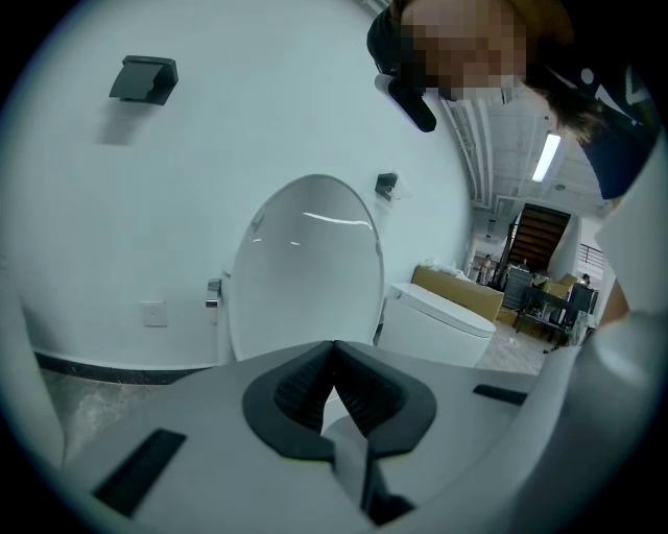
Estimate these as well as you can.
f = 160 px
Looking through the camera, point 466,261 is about 356.3 cm away.
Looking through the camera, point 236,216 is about 47.4 cm away.
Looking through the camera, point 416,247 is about 134.8 cm away.
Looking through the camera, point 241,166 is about 43.6 cm away.
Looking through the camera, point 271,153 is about 48.3 cm away.
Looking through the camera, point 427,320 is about 81.3 cm away.
